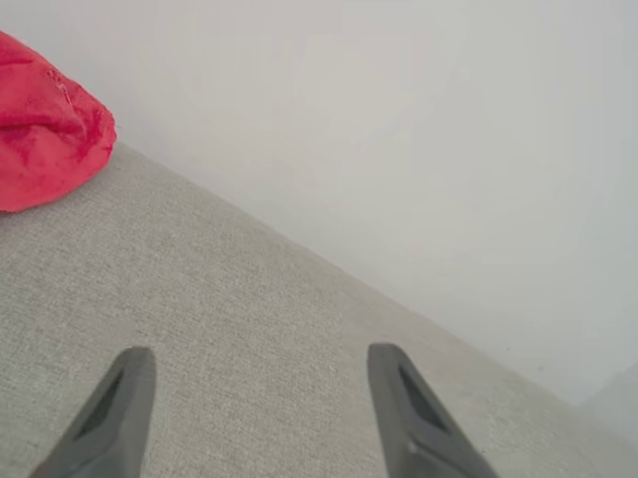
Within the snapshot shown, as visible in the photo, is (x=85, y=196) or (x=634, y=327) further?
(x=634, y=327)

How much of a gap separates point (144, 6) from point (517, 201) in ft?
1.467

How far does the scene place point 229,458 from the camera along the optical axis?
234mm

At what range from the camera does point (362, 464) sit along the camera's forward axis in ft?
0.893

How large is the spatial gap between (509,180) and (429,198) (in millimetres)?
88

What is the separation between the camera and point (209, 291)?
0.315m

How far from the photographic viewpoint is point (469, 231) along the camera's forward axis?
0.654m

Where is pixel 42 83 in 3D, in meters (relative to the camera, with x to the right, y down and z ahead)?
(-0.171, -0.097, 0.322)

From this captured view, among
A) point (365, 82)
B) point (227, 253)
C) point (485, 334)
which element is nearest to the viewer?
point (227, 253)

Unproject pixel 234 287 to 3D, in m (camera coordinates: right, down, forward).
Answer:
(-0.053, 0.031, 0.331)

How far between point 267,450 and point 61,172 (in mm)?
204

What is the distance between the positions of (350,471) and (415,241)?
1.373 feet

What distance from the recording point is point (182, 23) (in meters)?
0.503

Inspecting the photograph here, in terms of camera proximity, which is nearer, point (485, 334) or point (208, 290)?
point (208, 290)

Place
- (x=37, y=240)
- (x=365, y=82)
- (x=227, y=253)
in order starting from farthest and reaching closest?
(x=365, y=82) > (x=227, y=253) > (x=37, y=240)

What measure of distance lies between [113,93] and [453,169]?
36.8cm

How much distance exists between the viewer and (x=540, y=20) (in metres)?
0.531

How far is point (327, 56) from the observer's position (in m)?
0.530

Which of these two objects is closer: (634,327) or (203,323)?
(203,323)

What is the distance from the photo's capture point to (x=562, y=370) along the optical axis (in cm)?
79.6

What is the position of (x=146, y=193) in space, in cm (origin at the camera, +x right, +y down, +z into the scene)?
(-11.9, -3.1, 36.5)

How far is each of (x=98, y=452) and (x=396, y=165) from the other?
547 millimetres

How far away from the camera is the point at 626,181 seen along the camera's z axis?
63.7cm
